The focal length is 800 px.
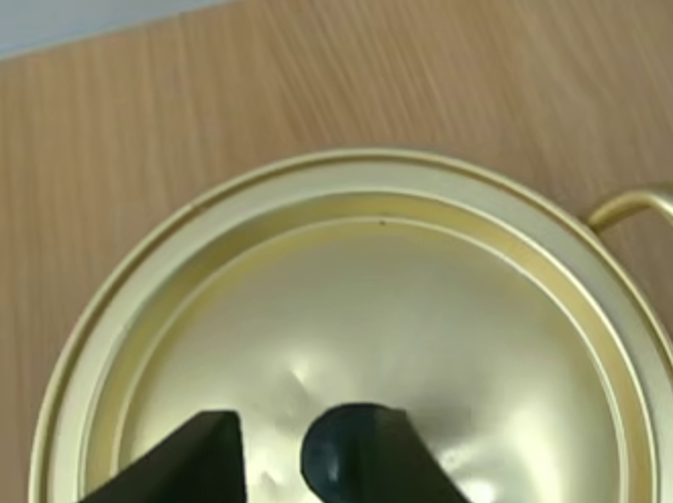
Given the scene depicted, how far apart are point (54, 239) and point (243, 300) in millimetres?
116

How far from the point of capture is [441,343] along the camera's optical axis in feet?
0.704

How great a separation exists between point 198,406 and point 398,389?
0.183 ft

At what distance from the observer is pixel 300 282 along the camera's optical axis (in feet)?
0.745

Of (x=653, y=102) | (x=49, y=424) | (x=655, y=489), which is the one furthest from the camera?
(x=653, y=102)

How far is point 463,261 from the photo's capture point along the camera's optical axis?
0.219 meters

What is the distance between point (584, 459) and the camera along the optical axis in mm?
197

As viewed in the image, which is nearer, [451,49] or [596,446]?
[596,446]

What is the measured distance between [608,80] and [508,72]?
0.038 meters

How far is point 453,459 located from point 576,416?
1.31 inches

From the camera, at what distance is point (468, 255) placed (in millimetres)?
219

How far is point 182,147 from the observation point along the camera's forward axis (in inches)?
12.28

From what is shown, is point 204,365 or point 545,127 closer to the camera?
point 204,365

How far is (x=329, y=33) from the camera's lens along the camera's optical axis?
317 millimetres

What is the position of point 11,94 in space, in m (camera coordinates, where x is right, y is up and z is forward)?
(-0.133, 0.065, 0.332)

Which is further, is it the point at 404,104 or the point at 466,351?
the point at 404,104

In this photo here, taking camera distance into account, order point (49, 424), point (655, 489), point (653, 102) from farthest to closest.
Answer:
point (653, 102), point (49, 424), point (655, 489)

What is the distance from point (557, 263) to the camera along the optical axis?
20.7 cm

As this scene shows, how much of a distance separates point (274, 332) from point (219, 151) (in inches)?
4.25

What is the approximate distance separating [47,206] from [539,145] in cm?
18.9

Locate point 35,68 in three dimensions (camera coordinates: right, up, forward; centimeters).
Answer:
(-12.4, 7.6, 33.3)

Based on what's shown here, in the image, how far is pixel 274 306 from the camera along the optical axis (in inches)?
8.92

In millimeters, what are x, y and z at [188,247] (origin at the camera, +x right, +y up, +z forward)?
(-41, 1, 227)
